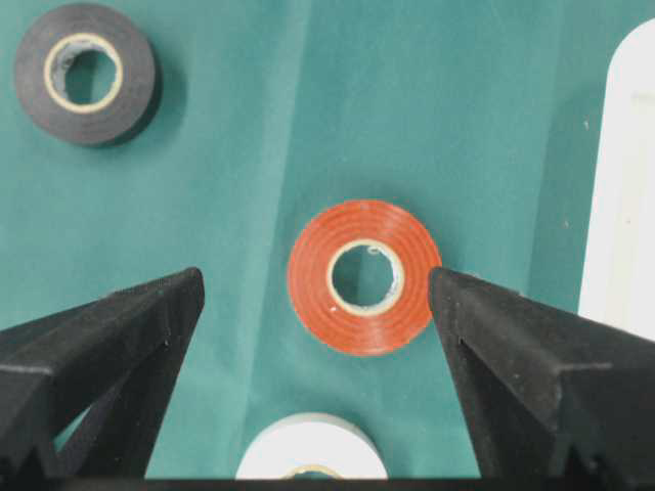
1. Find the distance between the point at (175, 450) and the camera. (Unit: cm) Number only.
33.1
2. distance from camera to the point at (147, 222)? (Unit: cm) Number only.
32.4
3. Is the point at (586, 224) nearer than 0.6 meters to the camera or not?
Yes.
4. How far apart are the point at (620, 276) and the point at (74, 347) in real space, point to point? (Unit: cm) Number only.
29.7
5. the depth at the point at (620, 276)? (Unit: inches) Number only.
13.0
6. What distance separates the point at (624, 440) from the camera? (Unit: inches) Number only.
3.1
